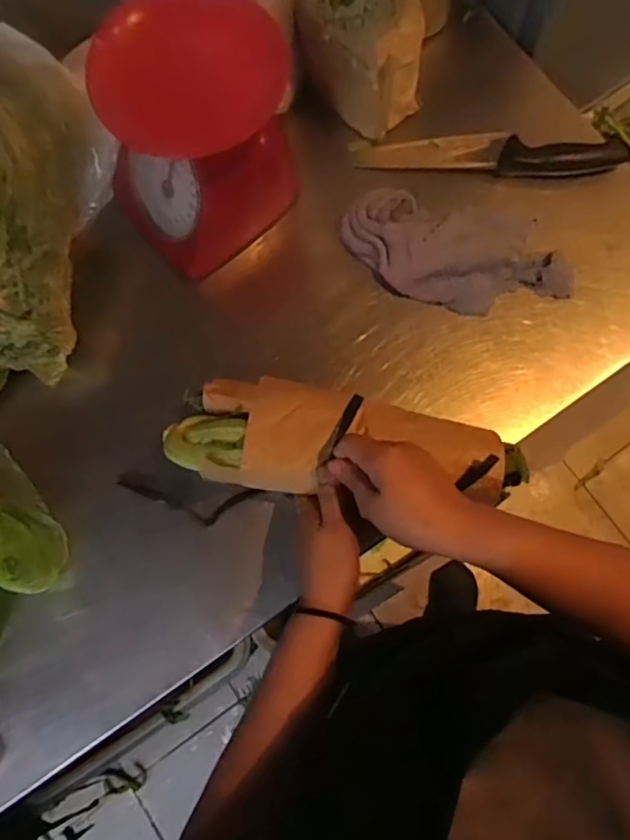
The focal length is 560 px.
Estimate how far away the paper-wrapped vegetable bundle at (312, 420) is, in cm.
48.5
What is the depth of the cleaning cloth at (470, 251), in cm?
58.5
